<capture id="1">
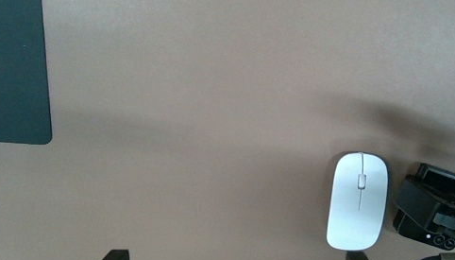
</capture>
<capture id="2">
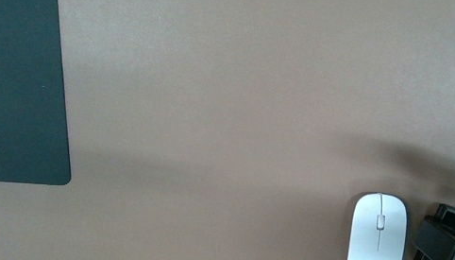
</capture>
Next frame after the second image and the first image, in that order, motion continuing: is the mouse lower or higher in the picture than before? Higher.
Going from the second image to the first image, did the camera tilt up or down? Down.
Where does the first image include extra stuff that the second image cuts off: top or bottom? Bottom.
